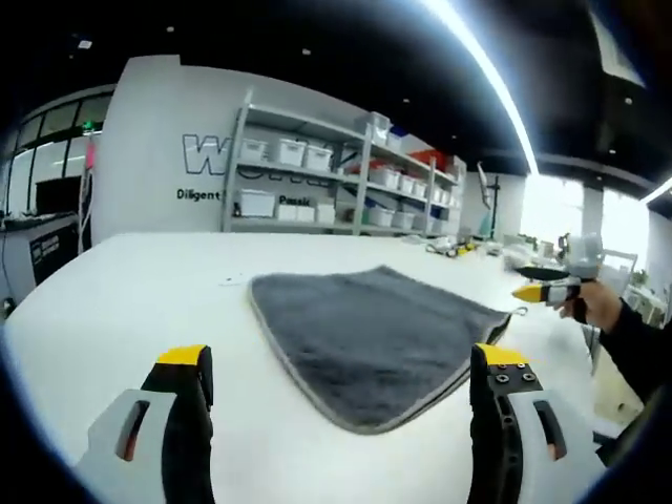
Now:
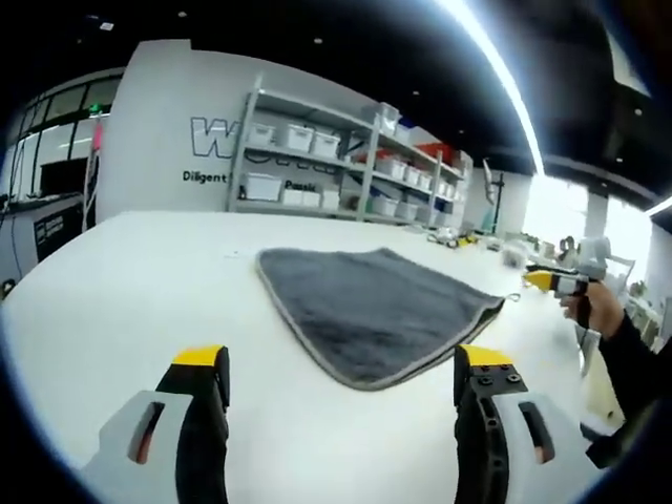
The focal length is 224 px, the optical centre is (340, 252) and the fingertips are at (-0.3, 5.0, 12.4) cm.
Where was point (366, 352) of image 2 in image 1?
[368, 394]
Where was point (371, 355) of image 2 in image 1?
[373, 397]
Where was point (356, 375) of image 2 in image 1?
[359, 420]
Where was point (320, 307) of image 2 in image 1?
[317, 342]
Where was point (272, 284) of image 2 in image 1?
[265, 316]
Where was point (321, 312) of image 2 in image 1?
[319, 348]
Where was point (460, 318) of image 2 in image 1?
[467, 341]
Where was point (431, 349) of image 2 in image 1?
[438, 382]
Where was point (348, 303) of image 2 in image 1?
[347, 335]
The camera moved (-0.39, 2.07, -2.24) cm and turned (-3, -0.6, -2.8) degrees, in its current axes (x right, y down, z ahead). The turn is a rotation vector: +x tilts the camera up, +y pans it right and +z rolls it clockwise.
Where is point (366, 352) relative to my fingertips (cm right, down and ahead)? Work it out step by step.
In image 1: (368, 394)
Lens distortion: too large to triangulate
Estimated depth ≈ 18.8 cm
Right of the camera ≈ 2.4 cm
Down from the camera ≈ 9.2 cm
Offset = (right, down, depth) - fingertips = (2.4, 9.2, 18.8) - (-0.3, 5.0, 12.4) = (2.7, 4.2, 6.4) cm
Between the fingers? no
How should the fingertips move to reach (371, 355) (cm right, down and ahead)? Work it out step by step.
In image 1: (373, 397)
Lens distortion: too large to triangulate
Estimated depth ≈ 18.5 cm
Right of the camera ≈ 2.8 cm
Down from the camera ≈ 9.3 cm
Offset = (right, down, depth) - fingertips = (2.8, 9.3, 18.5) - (-0.3, 5.0, 12.4) = (3.1, 4.3, 6.1) cm
Between the fingers? no
